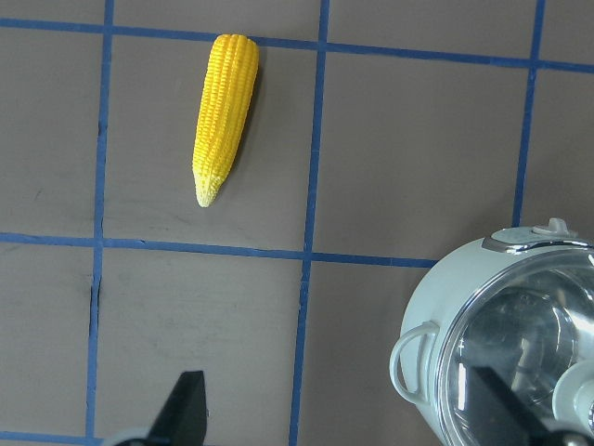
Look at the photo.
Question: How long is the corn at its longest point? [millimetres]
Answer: 185 millimeters

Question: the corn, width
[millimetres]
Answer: 50 millimeters

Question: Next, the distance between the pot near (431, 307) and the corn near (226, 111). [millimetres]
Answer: 283 millimeters

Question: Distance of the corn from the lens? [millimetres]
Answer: 446 millimeters

